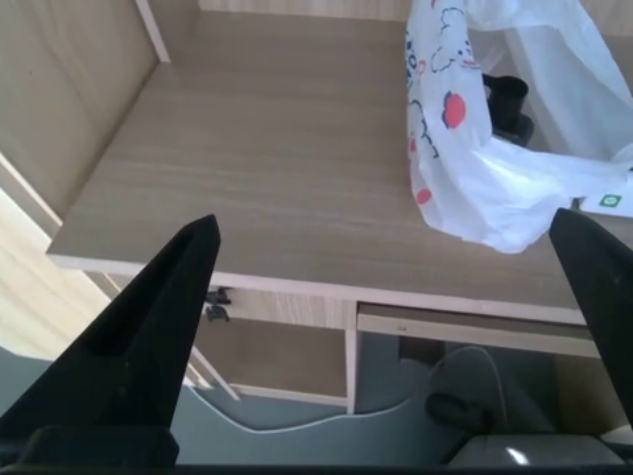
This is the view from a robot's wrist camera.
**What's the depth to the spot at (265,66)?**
62.5 centimetres.

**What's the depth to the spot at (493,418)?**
98.5 centimetres.

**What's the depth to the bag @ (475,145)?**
31.7 centimetres.

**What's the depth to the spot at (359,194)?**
48.3 centimetres.

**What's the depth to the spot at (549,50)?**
43.1 centimetres.

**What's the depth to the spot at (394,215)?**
46.5 centimetres.

